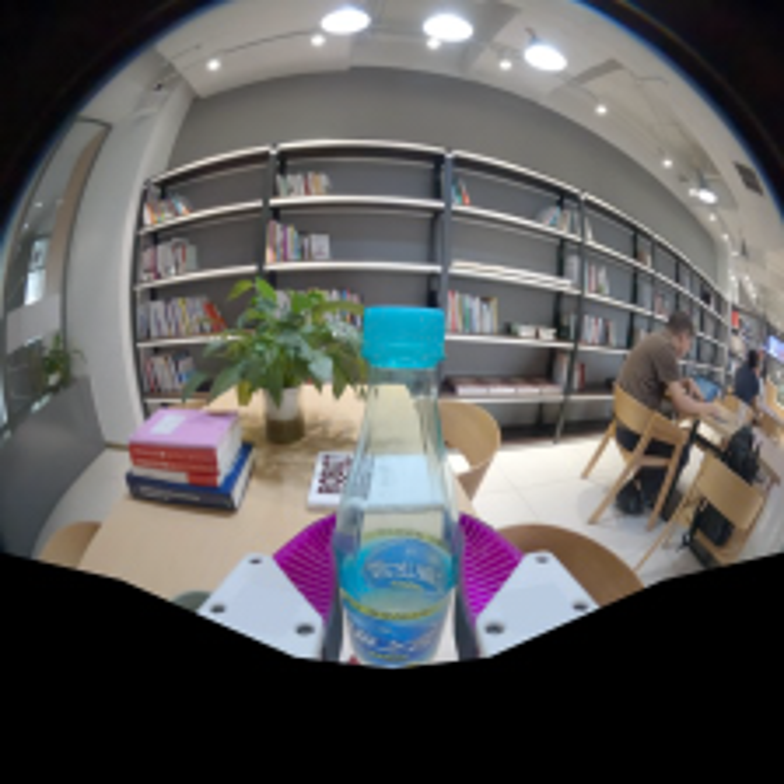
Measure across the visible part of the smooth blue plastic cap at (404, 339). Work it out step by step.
Actual size ≈ 2.1 cm
Opposite edges: (404, 309), (404, 369)
Size in pixels = 369 - 309 = 60 px
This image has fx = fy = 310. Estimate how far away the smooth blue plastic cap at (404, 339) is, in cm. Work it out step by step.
Depth = focal length · actual size / size in pixels = 310 · 2.1 / 60 = 10.8 cm
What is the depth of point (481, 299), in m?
1.919
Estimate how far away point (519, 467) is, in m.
1.930
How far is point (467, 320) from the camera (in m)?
1.942
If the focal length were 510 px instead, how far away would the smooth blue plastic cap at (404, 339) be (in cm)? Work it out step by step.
Depth = focal length · actual size / size in pixels = 510 · 2.1 / 60 = 17.9 cm
